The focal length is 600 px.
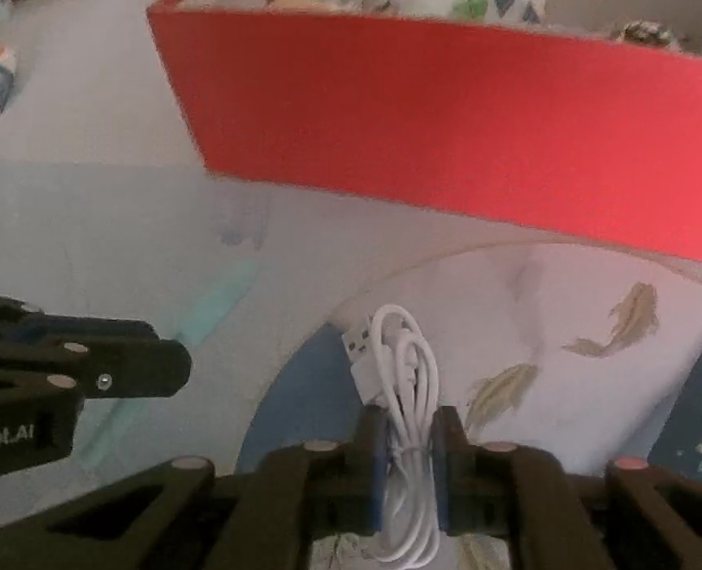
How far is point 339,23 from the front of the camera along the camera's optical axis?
220 millimetres

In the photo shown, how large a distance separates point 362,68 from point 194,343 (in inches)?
5.52

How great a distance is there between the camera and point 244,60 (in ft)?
0.839

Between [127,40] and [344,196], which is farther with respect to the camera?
[127,40]

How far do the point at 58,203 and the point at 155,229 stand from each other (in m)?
0.089

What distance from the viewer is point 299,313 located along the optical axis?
0.880 feet

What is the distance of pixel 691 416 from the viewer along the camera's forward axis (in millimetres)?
205

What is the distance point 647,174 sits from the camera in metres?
0.220

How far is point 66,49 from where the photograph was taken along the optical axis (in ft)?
1.648

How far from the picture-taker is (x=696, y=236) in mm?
236

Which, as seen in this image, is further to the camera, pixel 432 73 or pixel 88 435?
pixel 88 435

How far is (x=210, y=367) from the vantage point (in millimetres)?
259

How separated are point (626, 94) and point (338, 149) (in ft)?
0.448

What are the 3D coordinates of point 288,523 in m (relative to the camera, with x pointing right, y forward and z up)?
(-0.008, 0.073, -0.030)

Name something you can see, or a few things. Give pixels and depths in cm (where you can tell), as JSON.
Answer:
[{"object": "coiled white USB cable", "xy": [400, 366]}, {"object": "red cardboard box", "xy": [474, 131], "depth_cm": 24.1}]

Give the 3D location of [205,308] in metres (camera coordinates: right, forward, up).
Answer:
(-0.069, 0.279, -0.011)

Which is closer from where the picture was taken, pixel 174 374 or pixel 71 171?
pixel 174 374

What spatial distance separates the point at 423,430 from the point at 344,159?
0.594ft
